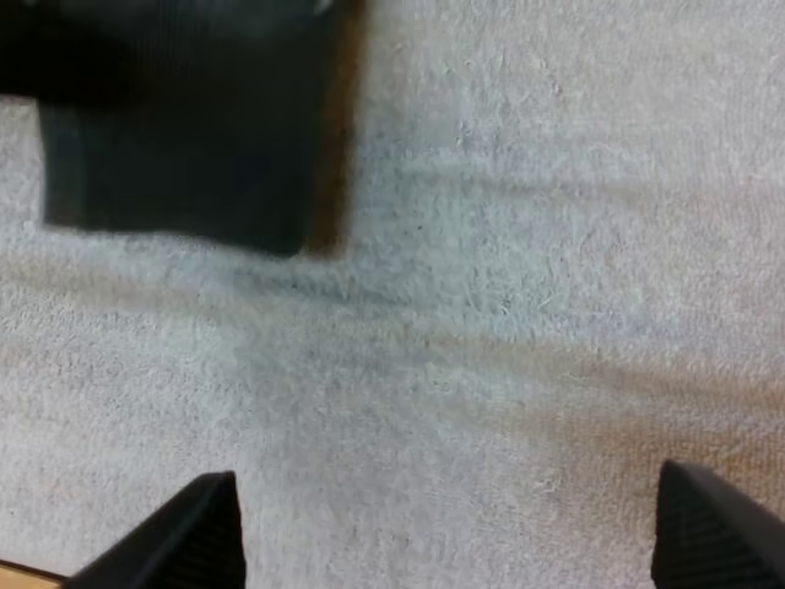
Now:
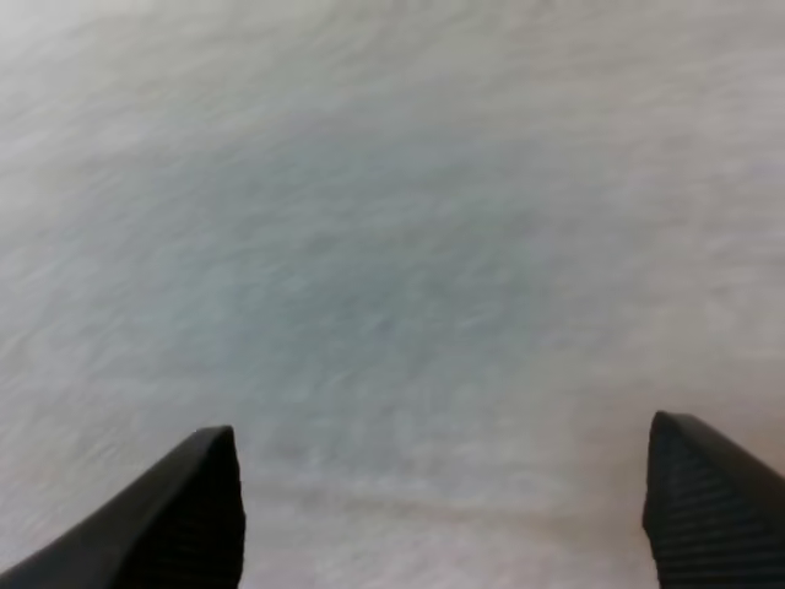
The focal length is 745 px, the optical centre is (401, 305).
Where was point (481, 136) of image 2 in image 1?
out of view
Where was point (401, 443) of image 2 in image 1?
[411, 95]
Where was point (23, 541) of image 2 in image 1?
[9, 213]
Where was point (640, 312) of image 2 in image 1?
out of view
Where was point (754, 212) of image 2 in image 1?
out of view
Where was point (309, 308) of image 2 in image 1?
out of view
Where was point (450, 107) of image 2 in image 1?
out of view
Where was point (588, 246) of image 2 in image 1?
out of view
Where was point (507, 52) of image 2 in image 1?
out of view
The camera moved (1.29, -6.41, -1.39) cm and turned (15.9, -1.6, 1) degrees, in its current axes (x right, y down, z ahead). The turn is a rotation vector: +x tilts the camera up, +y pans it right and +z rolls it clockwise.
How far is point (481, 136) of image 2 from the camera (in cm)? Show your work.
In image 1: out of view, so can't triangulate
Estimated depth: about 38.7 cm
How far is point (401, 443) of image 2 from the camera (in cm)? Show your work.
In image 1: (411, 95)
Lens distortion: small
Without the rotation = (411, 95) rotated by (-15.9, 1.6, -1) degrees = (429, 307)
Shift in y = 307 - 443 = -136 px
Pixels from centre = 307 - 305 = 2 px
Depth = (focal length * move down - pixels from centre * move ahead) / shift = (745 * (-6.41) - 2 * (-1.39)) / (-136) = (-4775.45 - (-2.78)) / (-136) = -4772.67 / (-136) = 35.1 cm
